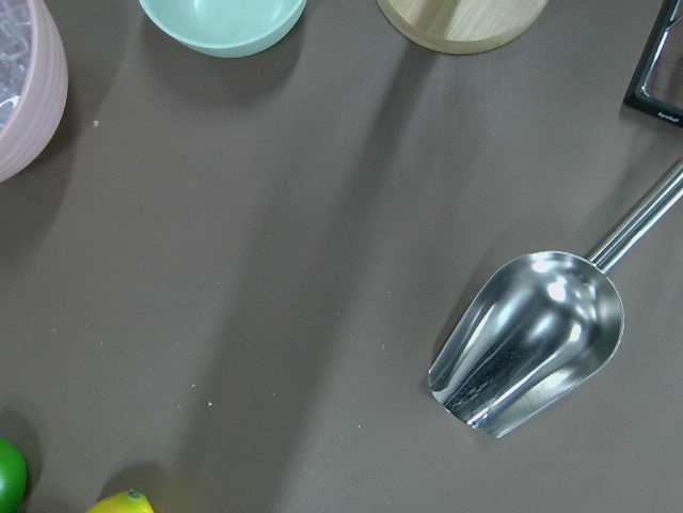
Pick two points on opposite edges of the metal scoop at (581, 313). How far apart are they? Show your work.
Physical size: about 8.7 cm
Endpoints: (540, 252), (611, 358)
Size in pixels = sqrt((611 - 540)^2 + (358 - 252)^2) = 128 px
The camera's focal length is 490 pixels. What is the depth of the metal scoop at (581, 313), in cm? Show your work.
Depth = focal length * physical size / size in pixels = 490 * 8.7 / 128 = 33.3 cm
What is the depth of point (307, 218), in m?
0.394
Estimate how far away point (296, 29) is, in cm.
40.7
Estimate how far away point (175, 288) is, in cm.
39.4
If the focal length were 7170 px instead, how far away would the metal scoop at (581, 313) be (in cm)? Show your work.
Depth = focal length * physical size / size in pixels = 7170 * 8.7 / 128 = 487.3 cm
